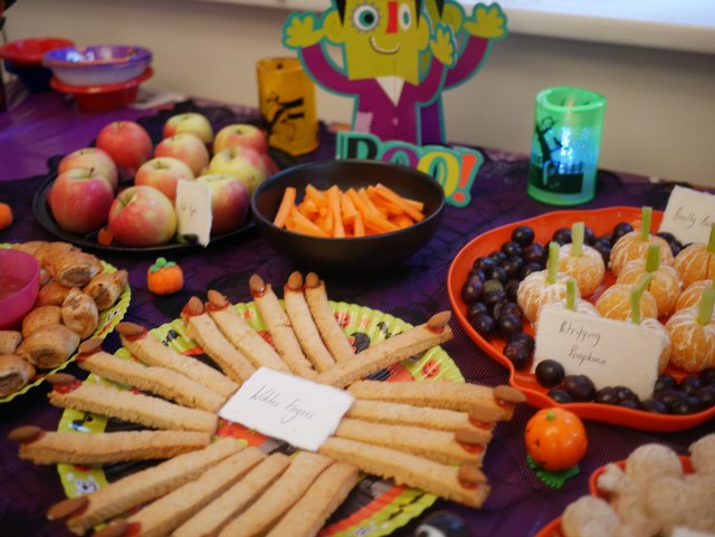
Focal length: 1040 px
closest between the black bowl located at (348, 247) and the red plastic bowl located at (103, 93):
black bowl
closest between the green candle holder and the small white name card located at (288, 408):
small white name card
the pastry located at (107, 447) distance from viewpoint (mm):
816
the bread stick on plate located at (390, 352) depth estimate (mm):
902
